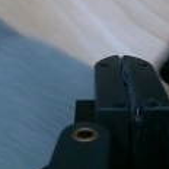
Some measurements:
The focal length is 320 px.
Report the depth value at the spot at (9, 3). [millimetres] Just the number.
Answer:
201
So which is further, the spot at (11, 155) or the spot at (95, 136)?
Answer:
spot at (11, 155)
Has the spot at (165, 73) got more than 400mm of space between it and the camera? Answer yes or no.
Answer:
No.
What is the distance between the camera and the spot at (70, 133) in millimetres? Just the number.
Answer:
71
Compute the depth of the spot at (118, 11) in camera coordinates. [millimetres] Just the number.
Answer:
196
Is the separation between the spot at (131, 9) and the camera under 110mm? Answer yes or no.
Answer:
No.
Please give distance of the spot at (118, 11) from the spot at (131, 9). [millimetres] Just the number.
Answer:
8
